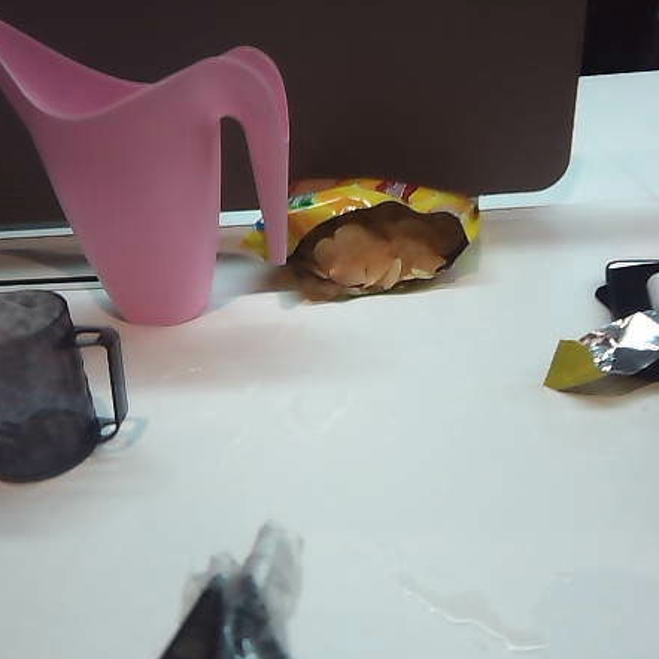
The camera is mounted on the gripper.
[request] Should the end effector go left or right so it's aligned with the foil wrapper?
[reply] The answer is right.
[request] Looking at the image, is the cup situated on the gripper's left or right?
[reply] Left!
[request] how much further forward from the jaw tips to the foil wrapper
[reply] 31.5 centimeters in the pointing direction.
